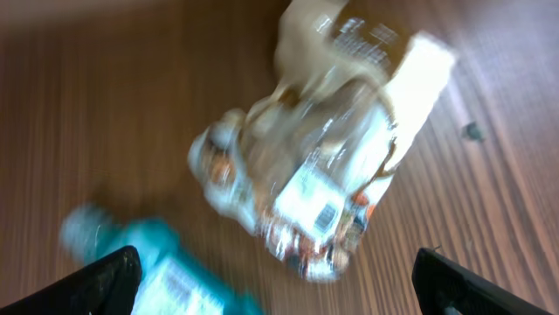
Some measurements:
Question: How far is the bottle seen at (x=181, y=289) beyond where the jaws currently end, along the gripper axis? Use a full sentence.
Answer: The axial distance from the jaws to the bottle seen at (x=181, y=289) is 6.9 cm.

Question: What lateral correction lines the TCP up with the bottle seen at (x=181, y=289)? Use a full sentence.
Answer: To be in line with the bottle seen at (x=181, y=289), the fingertips should slide 6.7 cm to the left.

